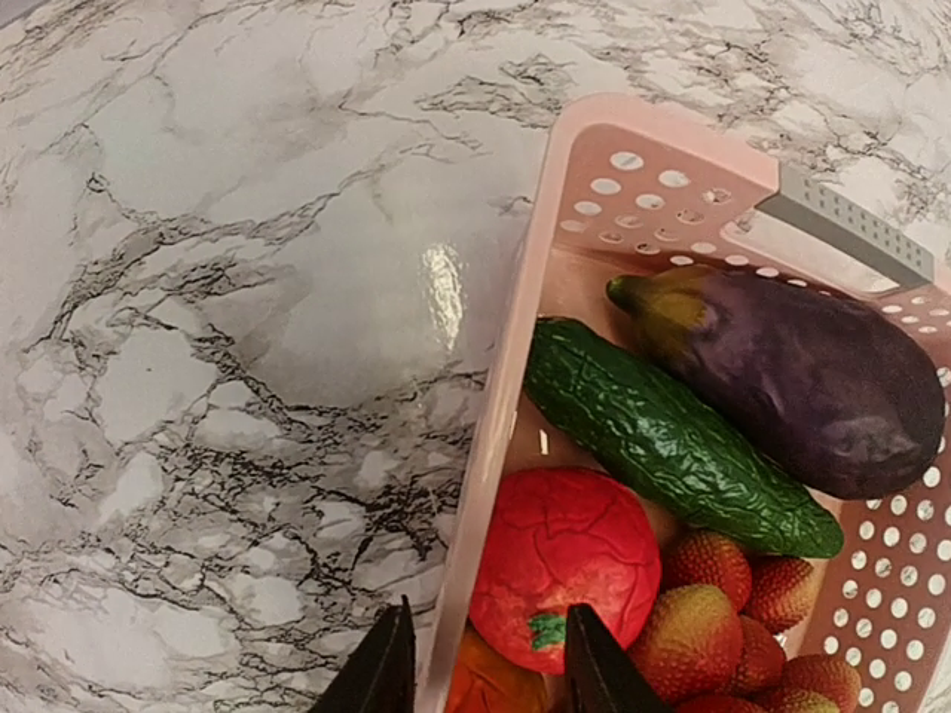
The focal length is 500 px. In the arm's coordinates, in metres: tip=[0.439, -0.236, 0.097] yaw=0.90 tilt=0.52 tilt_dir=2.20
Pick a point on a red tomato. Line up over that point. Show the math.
Red tomato: at (569, 541)
Where the gripper would land: (472, 577)
Error right in the image: about 0.025 m
Error up in the image: about 0.010 m
Image right, in the arm's axes = (cos(yaw), sin(yaw)) = (cos(0.90), sin(0.90)) = (0.622, 0.783)
Image up, in the arm's axes = (-sin(yaw), cos(yaw)) = (-0.783, 0.622)
Move = error right * image right + error up * image up = 0.025 * (0.622, 0.783) + 0.010 * (-0.783, 0.622) = (0.008, 0.026) m
Goal = tip + move = (0.439, -0.236) + (0.008, 0.026) = (0.447, -0.210) m
Length of the move = sqrt(0.008^2 + 0.026^2) = 0.027 m
Lined up already (within 0.02 m)? 0.027 >= 0.02, so no
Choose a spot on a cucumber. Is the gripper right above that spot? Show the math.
Cucumber: at (656, 437)
Where the gripper would land: (472, 577)
Error right in the image: about 0.058 m
Error up in the image: about 0.035 m
Image right, in the arm's axes = (cos(yaw), sin(yaw)) = (cos(0.90), sin(0.90)) = (0.622, 0.783)
Image up, in the arm's axes = (-sin(yaw), cos(yaw)) = (-0.783, 0.622)
Move = error right * image right + error up * image up = 0.058 * (0.622, 0.783) + 0.035 * (-0.783, 0.622) = (0.009, 0.067) m
Goal = tip + move = (0.439, -0.236) + (0.009, 0.067) = (0.448, -0.169) m
Length of the move = sqrt(0.009^2 + 0.067^2) = 0.068 m
Lined up (within 0.02 m)? 0.068 >= 0.02, so no
